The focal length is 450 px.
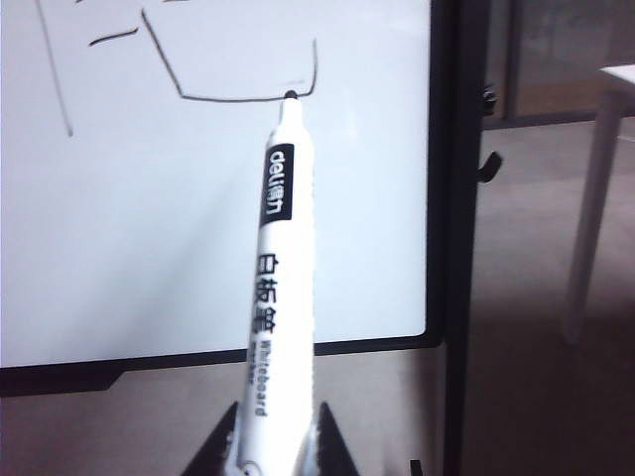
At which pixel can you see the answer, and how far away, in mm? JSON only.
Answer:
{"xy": [234, 100], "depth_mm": 343}

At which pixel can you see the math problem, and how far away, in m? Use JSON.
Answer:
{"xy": [56, 75], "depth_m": 0.333}

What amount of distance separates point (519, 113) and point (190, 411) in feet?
9.114

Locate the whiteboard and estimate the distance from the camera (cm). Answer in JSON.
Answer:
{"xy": [149, 227], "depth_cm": 39.4}

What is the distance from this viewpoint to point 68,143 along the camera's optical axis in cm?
35.8

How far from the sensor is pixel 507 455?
3.524 feet

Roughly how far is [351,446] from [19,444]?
94.7cm

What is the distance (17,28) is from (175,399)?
1257mm

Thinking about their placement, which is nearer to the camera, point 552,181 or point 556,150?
point 552,181

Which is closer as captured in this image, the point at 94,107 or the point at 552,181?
the point at 94,107

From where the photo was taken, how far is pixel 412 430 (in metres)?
1.186

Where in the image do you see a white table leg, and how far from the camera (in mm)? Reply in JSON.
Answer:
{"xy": [589, 219], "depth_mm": 1146}

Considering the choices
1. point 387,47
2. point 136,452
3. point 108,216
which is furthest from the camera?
point 136,452

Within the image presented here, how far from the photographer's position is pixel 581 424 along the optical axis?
3.648ft

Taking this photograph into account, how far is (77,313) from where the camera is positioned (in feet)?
1.441

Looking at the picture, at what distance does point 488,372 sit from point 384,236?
1051mm

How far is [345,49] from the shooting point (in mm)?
328

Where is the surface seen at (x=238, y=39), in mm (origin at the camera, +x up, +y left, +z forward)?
(141, 60, 322)

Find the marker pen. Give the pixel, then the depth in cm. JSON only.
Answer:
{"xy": [280, 277], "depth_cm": 10.6}

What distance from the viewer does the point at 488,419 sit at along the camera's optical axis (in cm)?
116.0

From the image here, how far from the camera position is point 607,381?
1210 mm

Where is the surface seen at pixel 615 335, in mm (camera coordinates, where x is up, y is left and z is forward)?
(-295, -870, 1347)
